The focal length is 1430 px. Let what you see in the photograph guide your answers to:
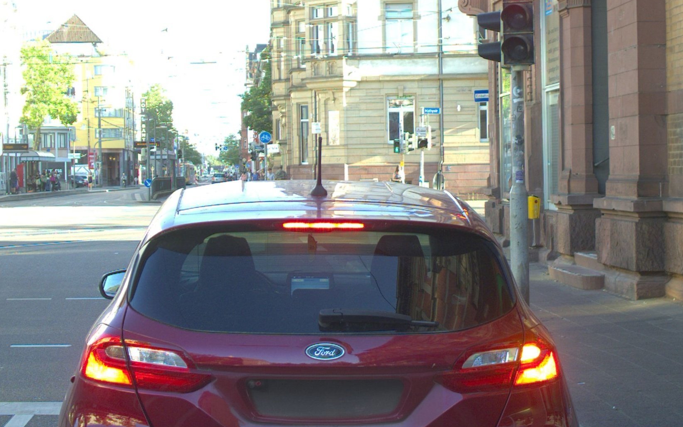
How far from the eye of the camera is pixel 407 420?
422 cm

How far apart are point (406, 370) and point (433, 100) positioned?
5880 centimetres

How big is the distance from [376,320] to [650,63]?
10886 millimetres

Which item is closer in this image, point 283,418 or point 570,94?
point 283,418

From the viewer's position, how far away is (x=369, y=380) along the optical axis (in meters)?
4.17

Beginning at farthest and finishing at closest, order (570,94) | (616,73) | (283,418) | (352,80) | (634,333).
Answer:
1. (352,80)
2. (570,94)
3. (616,73)
4. (634,333)
5. (283,418)

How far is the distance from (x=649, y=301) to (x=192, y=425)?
10.9m

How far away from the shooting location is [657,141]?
14.5 meters

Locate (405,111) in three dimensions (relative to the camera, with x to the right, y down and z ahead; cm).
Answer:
(282, -449, 6304)

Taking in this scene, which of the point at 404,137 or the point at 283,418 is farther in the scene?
the point at 404,137

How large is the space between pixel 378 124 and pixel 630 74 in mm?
47699

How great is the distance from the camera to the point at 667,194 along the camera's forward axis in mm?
14542

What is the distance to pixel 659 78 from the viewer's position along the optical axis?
47.7 feet

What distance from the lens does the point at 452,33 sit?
62355 millimetres

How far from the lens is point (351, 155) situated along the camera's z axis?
207ft

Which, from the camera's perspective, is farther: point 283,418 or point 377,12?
point 377,12

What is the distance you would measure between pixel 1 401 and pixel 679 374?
461 cm

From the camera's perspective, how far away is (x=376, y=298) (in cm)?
421

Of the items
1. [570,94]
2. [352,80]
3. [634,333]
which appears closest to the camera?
[634,333]

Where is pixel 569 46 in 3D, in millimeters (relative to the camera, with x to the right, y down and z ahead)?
(3036, -2207, 19023)

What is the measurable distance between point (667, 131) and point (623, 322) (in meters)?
2.37

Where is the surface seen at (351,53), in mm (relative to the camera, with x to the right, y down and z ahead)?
(443, -6967, 62216)

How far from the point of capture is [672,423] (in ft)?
26.8
